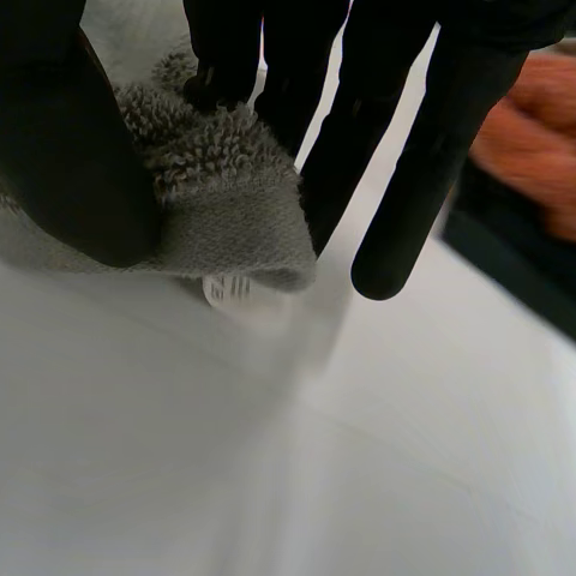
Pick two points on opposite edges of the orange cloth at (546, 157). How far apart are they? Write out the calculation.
Physical size ≈ 7.4 cm
Opposite edges: (546, 54), (546, 225)
Size in the image = 225 − 54 = 171 px
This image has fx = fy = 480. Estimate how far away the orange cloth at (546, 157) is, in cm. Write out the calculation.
Distance = focal length × physical size ÷ size in the image = 480 × 7.4 ÷ 171 = 20.8 cm
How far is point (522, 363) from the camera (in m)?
0.206
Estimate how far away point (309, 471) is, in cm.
13.9
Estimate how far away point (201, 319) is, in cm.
15.1
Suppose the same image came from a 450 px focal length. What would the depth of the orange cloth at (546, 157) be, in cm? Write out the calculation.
Distance = focal length × physical size ÷ size in the image = 450 × 7.4 ÷ 171 = 19.5 cm
